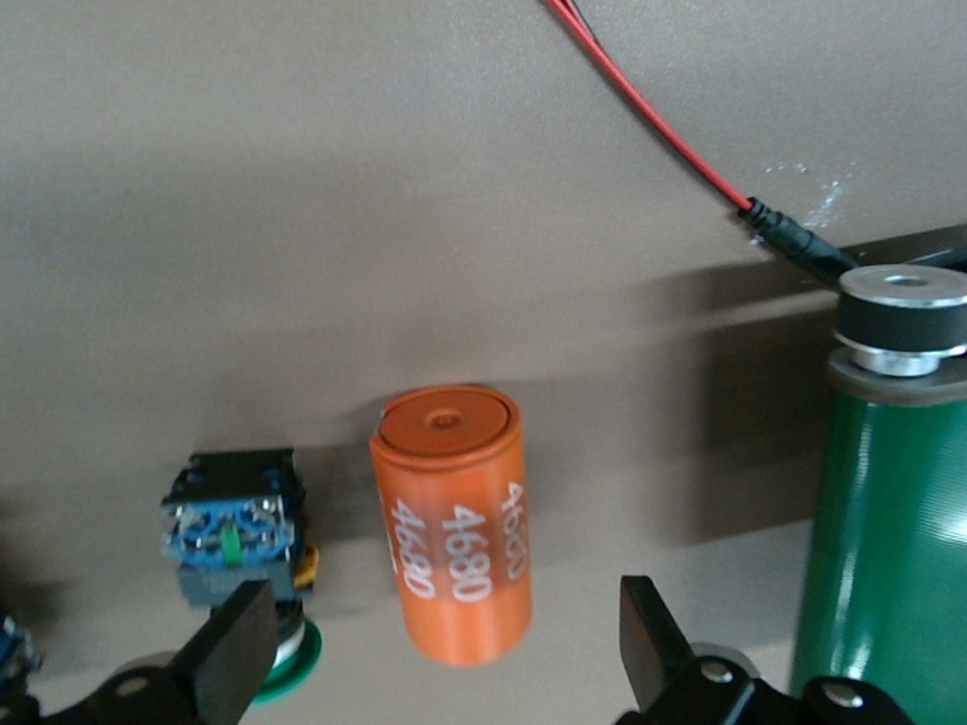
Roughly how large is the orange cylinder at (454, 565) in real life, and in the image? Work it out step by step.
Real span ≈ 8.8 cm
Edge pixels: (443, 387), (461, 665)
Span in the image = √((461 - 443)² + (665 - 387)²) = 279 px
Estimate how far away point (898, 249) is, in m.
0.198
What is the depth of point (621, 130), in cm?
16.8
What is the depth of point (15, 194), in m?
0.151
